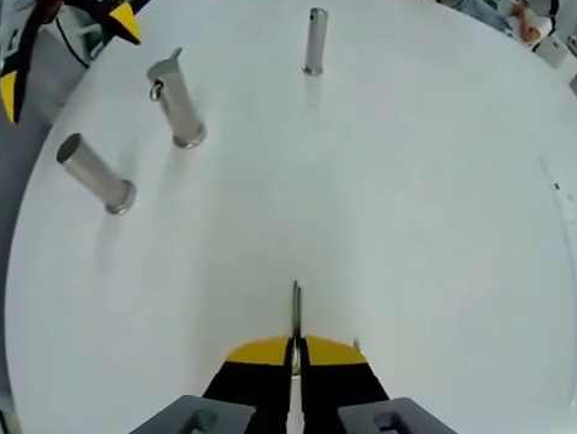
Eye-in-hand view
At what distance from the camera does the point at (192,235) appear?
0.147m.

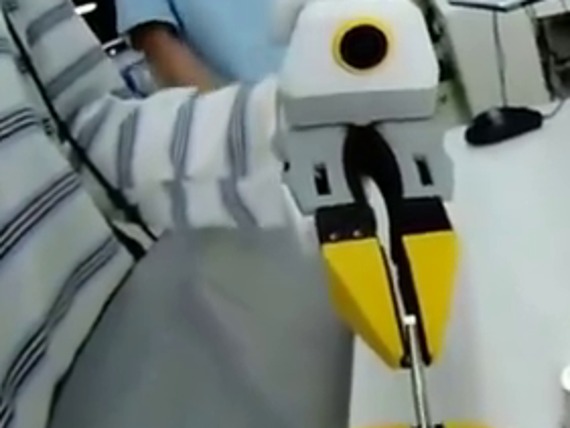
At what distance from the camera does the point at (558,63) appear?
2.072m.

